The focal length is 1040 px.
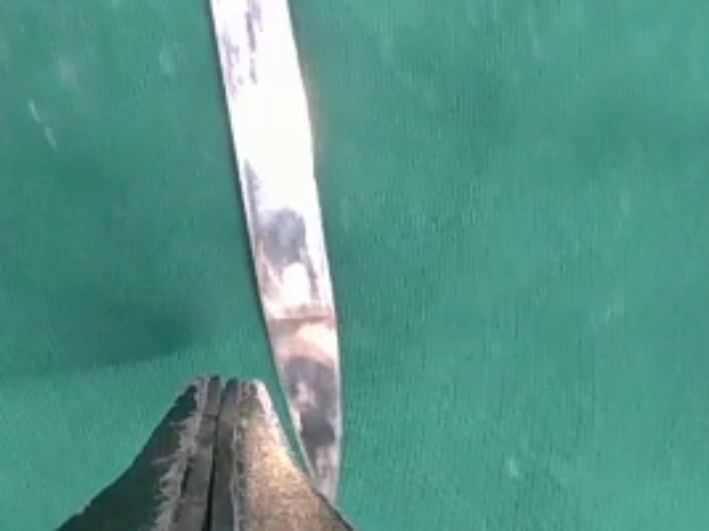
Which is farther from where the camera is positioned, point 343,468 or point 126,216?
point 343,468

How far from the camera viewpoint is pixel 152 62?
141 millimetres

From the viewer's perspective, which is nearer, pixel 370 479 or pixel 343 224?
pixel 343 224

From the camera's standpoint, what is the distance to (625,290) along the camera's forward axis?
18.1cm

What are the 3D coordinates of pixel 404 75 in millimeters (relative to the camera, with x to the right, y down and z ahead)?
(7, -28, 151)

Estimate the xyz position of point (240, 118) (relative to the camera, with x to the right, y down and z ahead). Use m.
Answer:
(-0.017, -0.021, 0.148)

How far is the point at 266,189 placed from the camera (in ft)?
0.507

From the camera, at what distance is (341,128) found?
153mm

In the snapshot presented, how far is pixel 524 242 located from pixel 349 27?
1.90 inches

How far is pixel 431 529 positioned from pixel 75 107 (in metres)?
0.105

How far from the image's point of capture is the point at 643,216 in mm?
175

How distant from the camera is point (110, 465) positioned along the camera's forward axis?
0.171 meters

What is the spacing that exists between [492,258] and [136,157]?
0.199 feet

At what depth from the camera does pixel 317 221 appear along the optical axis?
159 mm

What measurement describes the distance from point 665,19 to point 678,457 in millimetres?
89

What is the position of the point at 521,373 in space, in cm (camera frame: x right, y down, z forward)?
(2.9, 1.9, 18.4)

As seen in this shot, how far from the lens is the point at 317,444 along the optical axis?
18.0 cm

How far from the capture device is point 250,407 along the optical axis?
0.424 feet

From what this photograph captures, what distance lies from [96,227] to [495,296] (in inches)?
2.62

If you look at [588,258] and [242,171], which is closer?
[242,171]

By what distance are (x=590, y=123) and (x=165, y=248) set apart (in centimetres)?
6.9
